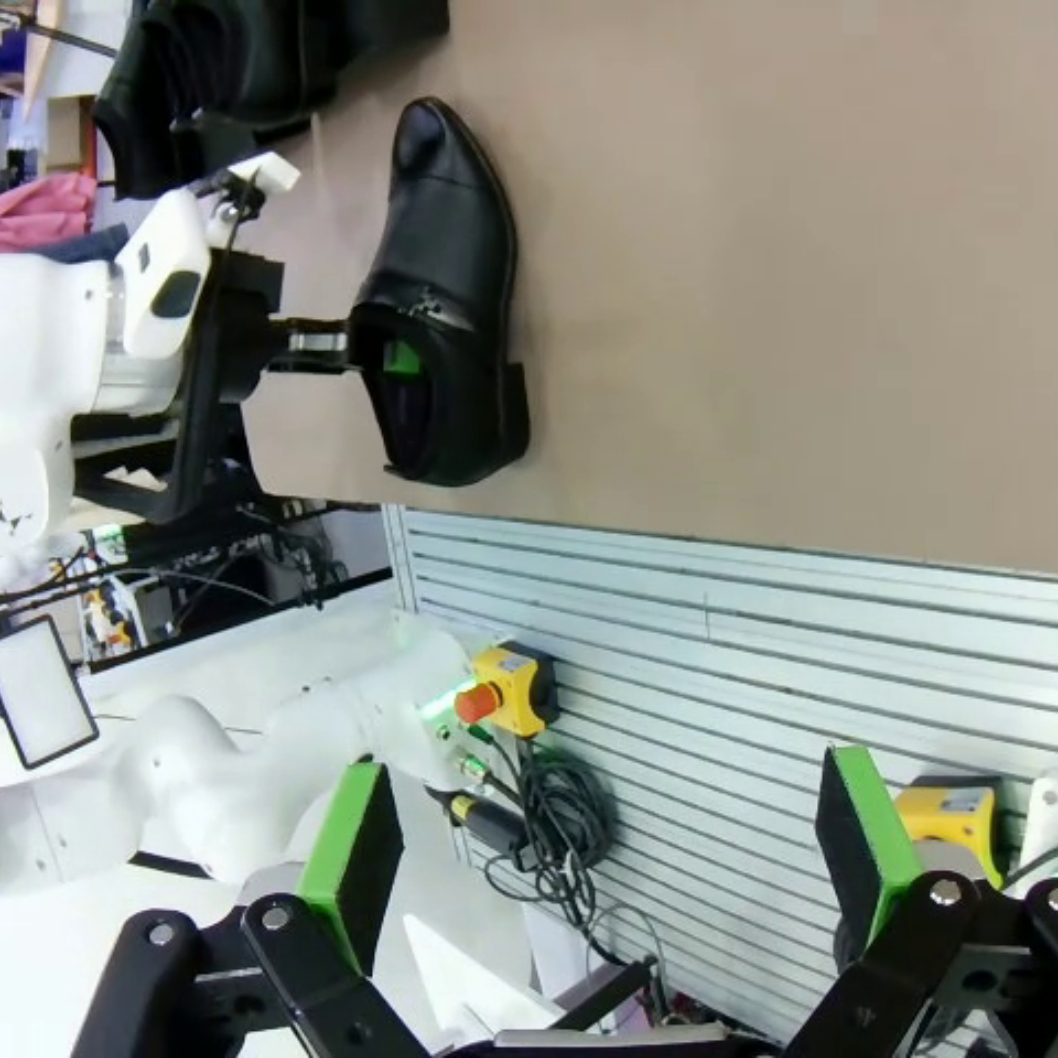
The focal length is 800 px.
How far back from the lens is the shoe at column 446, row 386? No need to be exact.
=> 48 cm
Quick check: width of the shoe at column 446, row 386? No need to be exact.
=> 10 cm
